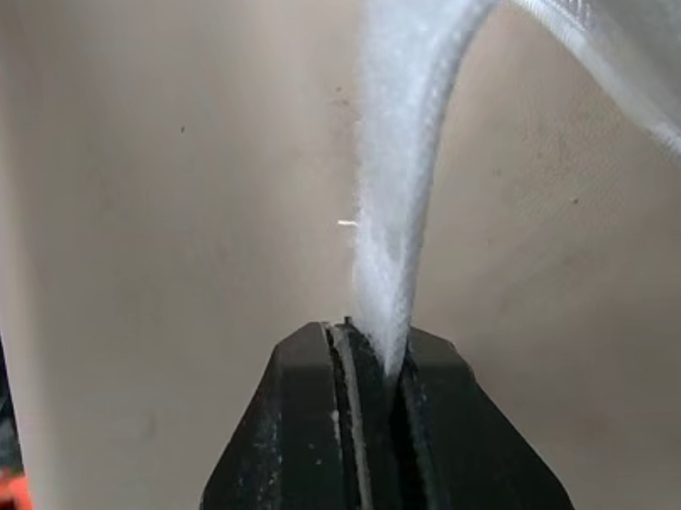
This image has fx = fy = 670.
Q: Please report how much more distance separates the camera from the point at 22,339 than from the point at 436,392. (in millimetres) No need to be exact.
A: ~70 mm
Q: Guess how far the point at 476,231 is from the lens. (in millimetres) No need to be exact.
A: ~100 mm
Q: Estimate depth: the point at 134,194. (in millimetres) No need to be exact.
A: ~137 mm
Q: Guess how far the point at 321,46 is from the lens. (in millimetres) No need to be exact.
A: ~123 mm
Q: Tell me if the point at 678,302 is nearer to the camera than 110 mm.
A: Yes
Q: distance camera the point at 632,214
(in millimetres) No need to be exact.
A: ~92 mm
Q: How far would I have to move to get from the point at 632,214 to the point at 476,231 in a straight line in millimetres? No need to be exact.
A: ~21 mm
